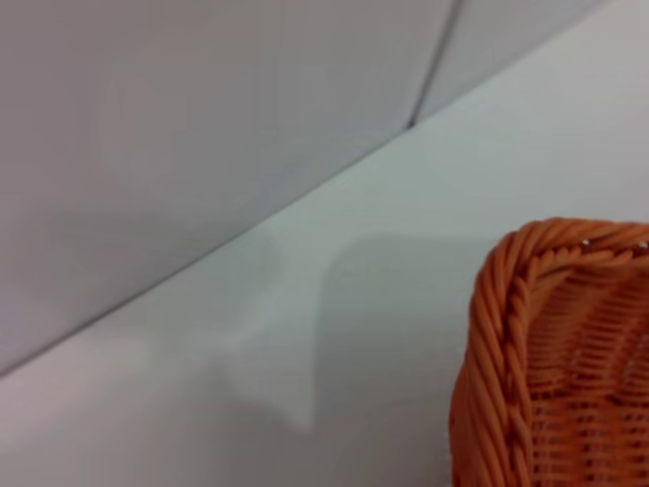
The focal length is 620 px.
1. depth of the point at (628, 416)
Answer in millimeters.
approx. 252 millimeters
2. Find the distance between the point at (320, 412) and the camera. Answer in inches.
approx. 10.6 inches
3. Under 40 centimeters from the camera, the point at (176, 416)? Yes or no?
yes
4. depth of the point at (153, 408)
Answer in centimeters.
approx. 26.4 centimeters
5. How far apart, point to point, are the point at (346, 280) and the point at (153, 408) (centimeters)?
approx. 10.3 centimeters
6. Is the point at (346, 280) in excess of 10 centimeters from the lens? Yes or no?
yes
